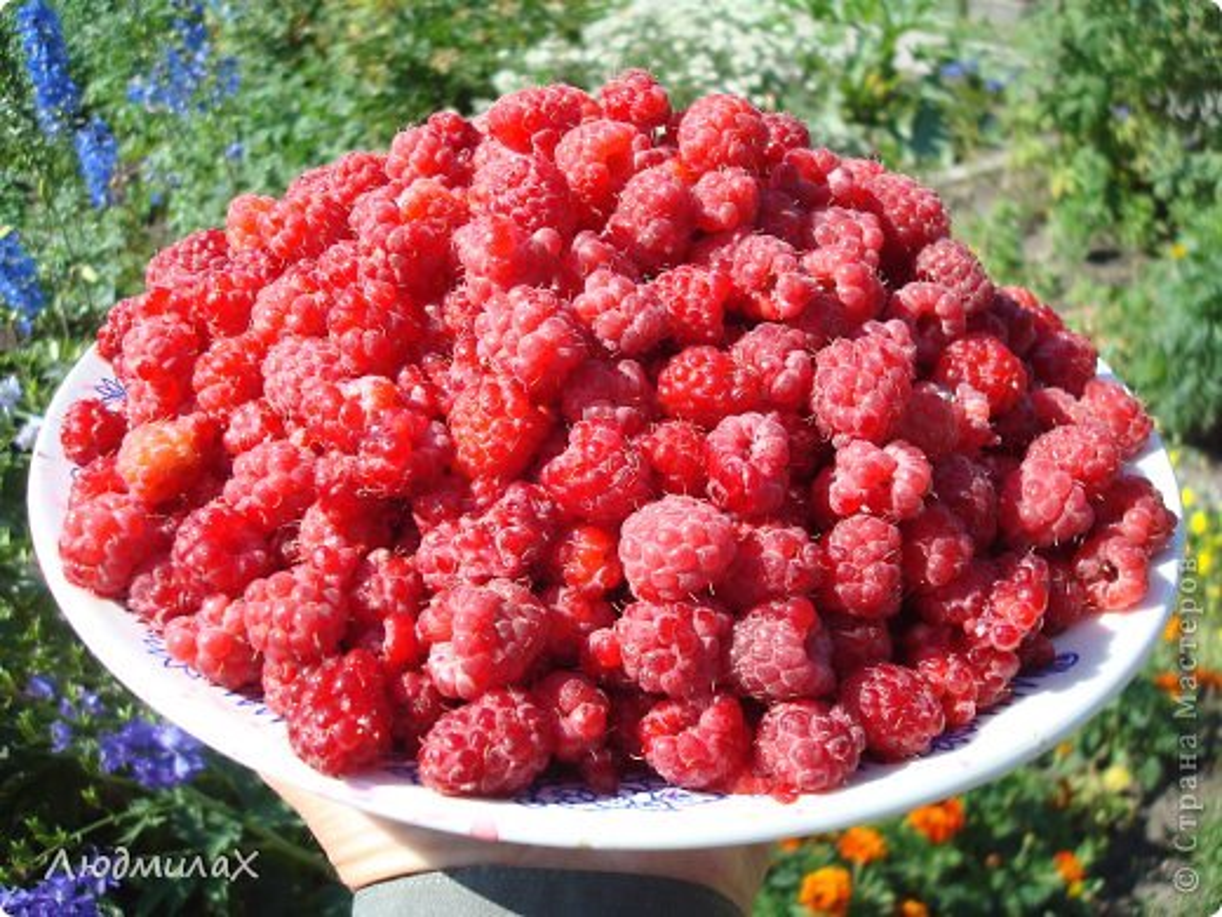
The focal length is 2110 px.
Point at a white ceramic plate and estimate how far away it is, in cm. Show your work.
Position in the image: (640, 802)
Opposite edges: (85, 643), (1110, 699)
Size in the image = sqrt((1110 - 85)^2 + (699 - 643)^2) = 1027 px
Actual size ≈ 19.6 cm
Depth = focal length * actual size / size in the image = 2110 * 19.6 / 1027 = 40.3 cm
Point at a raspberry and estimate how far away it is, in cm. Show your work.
Position in the image: (487, 746)
Opposite edges: (421, 772), (551, 720)
Size in the image = sqrt((551 - 421)^2 + (772 - 720)^2) = 140 px
Actual size ≈ 2.6 cm
Depth = focal length * actual size / size in the image = 2110 * 2.6 / 140 = 39.2 cm
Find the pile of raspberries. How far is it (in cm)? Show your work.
Position in the image: (605, 457)
Opposite edges: (69, 429), (1150, 485)
Size in the image = sqrt((1150 - 69)^2 + (485 - 429)^2) = 1082 px
Actual size ≈ 21.5 cm
Depth = focal length * actual size / size in the image = 2110 * 21.5 / 1082 = 41.9 cm
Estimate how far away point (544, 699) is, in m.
0.40
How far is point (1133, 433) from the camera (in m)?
0.48
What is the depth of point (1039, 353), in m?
0.49
